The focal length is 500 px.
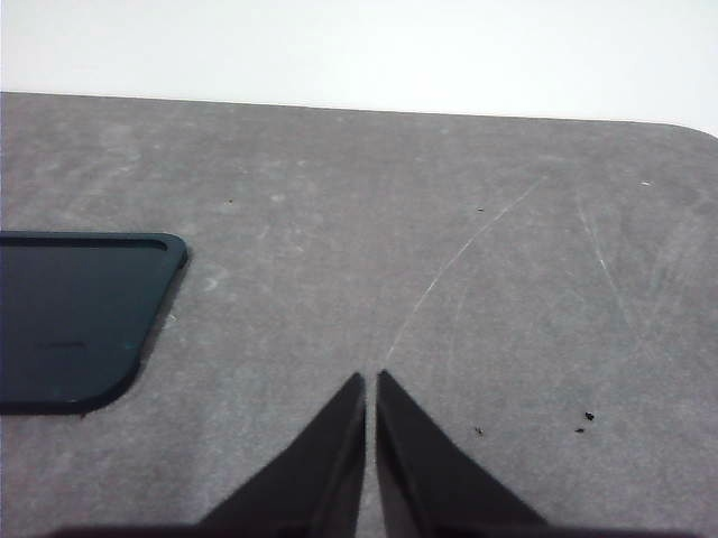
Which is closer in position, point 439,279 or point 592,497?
point 592,497

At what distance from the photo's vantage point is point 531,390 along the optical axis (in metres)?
0.282

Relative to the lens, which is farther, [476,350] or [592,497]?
[476,350]

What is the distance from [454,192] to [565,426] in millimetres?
277

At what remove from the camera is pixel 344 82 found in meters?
0.671

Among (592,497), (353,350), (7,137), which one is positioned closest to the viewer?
(592,497)

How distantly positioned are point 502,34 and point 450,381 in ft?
1.728

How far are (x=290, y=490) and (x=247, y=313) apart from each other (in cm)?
25.6

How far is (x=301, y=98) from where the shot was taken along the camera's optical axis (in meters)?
0.680

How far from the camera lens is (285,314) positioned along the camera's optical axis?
32.3 centimetres

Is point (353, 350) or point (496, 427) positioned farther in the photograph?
point (353, 350)

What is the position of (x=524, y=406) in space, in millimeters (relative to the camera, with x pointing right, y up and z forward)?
(84, -75, 272)

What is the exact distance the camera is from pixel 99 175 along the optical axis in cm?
47.1

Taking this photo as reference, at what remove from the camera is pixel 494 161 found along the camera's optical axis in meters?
0.564

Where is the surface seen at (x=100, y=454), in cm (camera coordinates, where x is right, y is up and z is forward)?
(-12.2, -8.5, 23.2)

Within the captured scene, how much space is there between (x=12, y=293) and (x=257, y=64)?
444 millimetres

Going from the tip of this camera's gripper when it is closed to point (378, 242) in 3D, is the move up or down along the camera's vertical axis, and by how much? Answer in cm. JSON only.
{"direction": "up", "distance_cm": 5.0}

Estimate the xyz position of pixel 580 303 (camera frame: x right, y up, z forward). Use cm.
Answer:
(14.8, -2.5, 35.3)

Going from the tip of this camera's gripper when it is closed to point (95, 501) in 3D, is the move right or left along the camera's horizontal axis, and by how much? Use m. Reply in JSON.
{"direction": "left", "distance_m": 0.115}

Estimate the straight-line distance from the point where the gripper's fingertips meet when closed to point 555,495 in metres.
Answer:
0.154

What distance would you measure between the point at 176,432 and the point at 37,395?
7.3 centimetres

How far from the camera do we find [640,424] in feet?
0.876

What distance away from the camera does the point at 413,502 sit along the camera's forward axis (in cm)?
7.5

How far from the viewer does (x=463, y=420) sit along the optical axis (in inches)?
10.27

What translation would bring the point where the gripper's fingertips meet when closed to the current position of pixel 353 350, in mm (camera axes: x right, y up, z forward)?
(-9, -19, 176)

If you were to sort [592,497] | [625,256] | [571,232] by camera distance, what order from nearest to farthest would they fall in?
[592,497] → [625,256] → [571,232]

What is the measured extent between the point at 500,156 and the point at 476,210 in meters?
0.150
